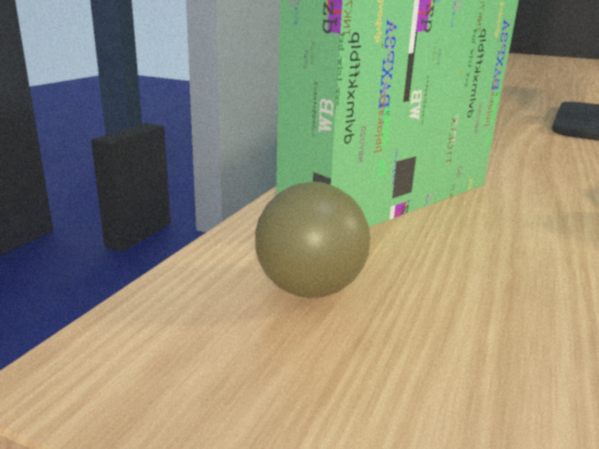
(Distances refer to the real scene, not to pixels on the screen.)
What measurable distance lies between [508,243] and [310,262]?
0.563 feet

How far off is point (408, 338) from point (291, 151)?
15.2 centimetres

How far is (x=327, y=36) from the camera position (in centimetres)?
30.1

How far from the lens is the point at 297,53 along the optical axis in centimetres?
32.3

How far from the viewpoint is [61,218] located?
2.22 metres

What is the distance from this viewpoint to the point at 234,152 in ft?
6.78

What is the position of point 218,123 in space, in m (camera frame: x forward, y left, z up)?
(1.927, 0.295, 0.366)

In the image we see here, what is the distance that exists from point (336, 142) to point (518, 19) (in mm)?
1540

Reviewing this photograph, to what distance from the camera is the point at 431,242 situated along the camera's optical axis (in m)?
0.35

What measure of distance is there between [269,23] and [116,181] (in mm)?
878

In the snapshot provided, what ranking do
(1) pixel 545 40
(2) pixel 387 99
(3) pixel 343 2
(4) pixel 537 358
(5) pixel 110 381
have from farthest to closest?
(1) pixel 545 40
(2) pixel 387 99
(3) pixel 343 2
(4) pixel 537 358
(5) pixel 110 381

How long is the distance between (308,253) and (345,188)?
101mm

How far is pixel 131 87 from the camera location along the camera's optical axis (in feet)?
9.40

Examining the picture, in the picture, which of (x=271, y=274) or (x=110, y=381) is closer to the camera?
(x=110, y=381)

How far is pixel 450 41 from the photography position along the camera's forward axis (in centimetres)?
36.3

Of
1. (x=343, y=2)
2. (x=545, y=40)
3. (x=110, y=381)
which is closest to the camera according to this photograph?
(x=110, y=381)

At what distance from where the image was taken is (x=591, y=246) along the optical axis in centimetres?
35.6

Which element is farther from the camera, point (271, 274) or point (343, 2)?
point (343, 2)

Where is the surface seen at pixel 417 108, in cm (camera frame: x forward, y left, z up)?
(36.3, -8.1, 8.0)

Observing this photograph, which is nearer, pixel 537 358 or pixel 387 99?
pixel 537 358

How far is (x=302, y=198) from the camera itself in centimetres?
25.7

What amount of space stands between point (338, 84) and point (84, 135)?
11.437ft

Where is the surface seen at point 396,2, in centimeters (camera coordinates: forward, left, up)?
(31.5, -5.8, 13.2)
